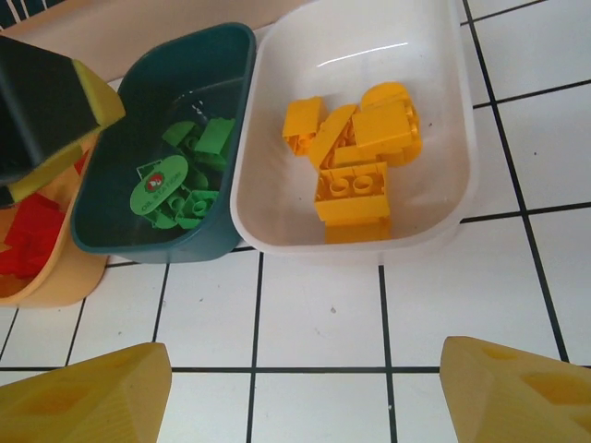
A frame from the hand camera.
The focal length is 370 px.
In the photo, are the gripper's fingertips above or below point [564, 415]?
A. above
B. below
A
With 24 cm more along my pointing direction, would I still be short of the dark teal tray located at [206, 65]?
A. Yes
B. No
A
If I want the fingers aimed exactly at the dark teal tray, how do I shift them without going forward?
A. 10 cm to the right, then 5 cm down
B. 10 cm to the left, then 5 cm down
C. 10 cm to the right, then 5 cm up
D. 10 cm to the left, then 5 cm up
D
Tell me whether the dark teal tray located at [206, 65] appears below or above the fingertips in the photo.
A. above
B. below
A
